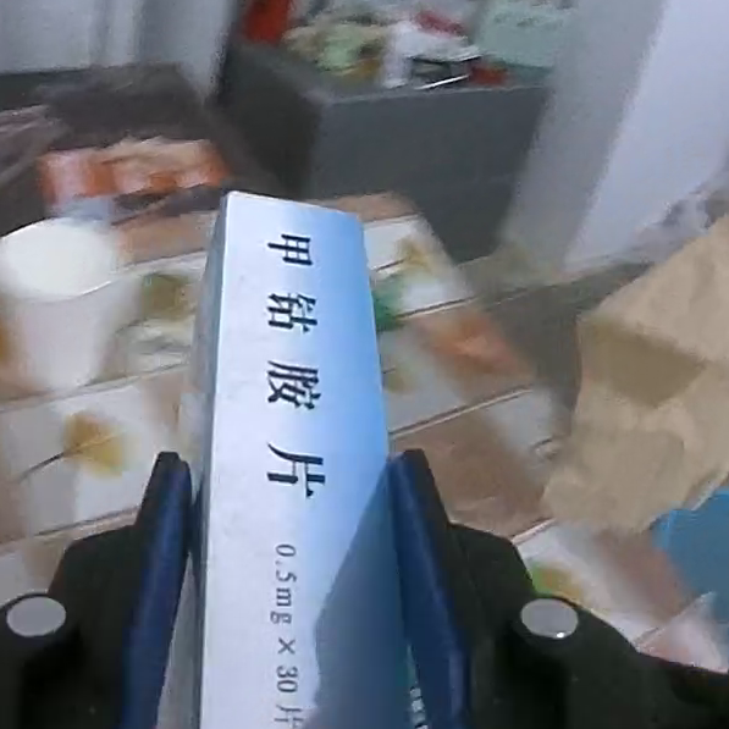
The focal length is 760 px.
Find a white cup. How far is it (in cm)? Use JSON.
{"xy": [65, 287], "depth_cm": 40.3}
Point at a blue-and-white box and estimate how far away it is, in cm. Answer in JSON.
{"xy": [281, 728], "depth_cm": 8.6}
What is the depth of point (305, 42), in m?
1.18
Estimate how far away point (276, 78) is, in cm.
110.4
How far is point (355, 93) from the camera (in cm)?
107.7
